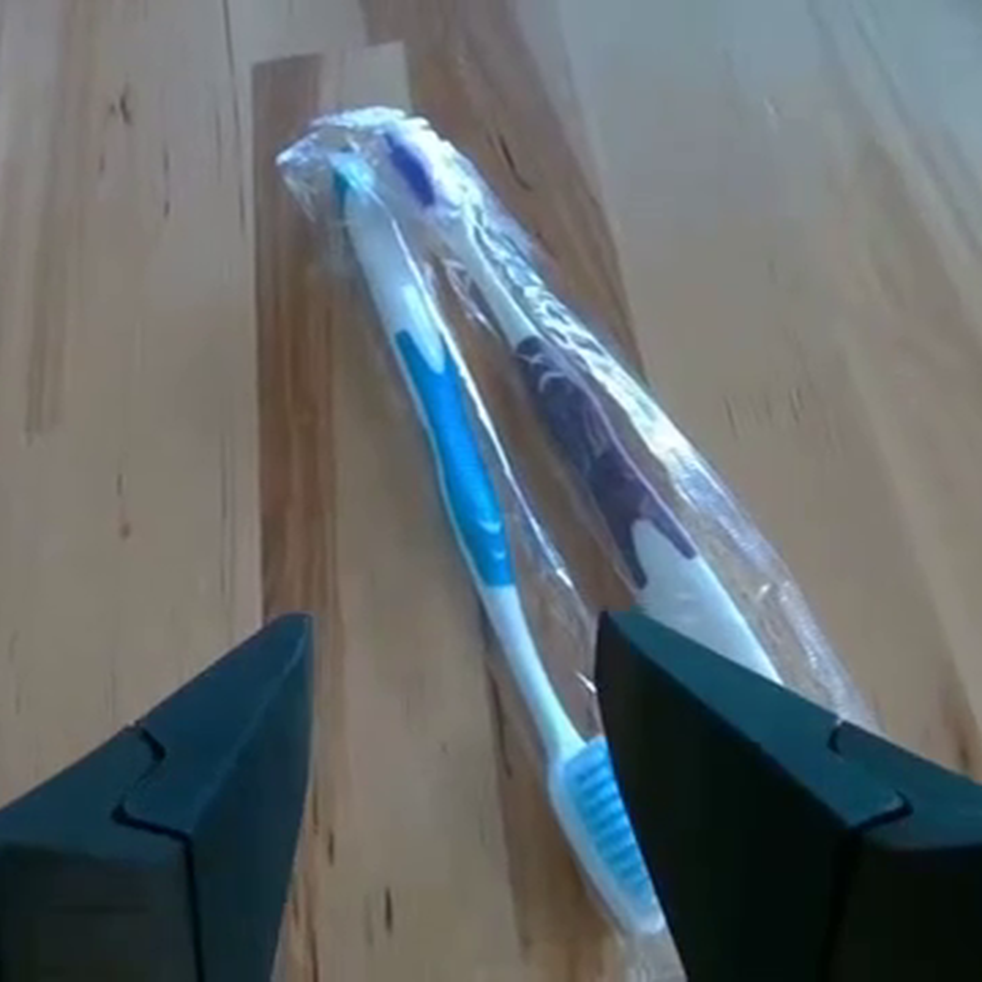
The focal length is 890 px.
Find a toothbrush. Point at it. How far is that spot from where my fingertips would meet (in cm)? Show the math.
Where the fingertips would meet: pixel (473, 642), depth ≈ 10.9 cm
Toothbrush: pixel (576, 759), depth ≈ 15.6 cm
Forward = object depth - fingertip depth = 15.6 - 10.9 = 4.7 cm
Right of the fingertips ≈ 2.3 cm
Down from the fingertips ≈ 2.9 cm
Distance = √(forward² + right² + down²) = √(4.7² + 2.3² + 2.9²) = 6.0 cm
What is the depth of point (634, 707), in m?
0.093
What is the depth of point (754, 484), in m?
0.184
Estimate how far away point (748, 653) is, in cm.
16.3
